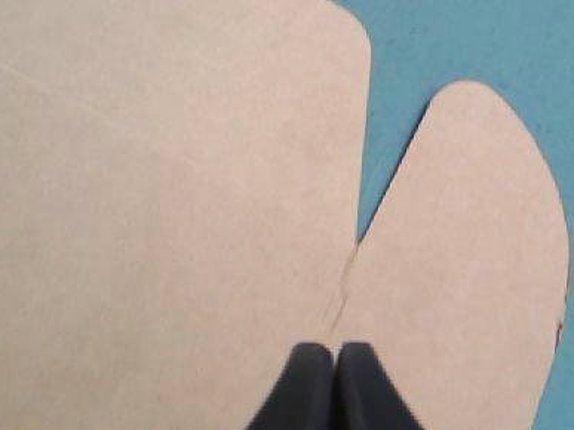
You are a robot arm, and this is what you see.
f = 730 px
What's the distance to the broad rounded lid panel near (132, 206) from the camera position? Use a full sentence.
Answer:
In this image, the depth of the broad rounded lid panel near (132, 206) is roughly 11.8 inches.
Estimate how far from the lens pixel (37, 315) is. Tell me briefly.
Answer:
The depth at pixel (37, 315) is 11.2 inches.
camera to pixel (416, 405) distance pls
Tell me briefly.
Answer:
The photo places pixel (416, 405) at a depth of 12.1 inches.
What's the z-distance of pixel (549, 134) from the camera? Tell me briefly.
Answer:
From the lens, pixel (549, 134) is about 13.5 inches away.
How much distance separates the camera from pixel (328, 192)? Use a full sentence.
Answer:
In this image, the depth of pixel (328, 192) is roughly 12.6 inches.
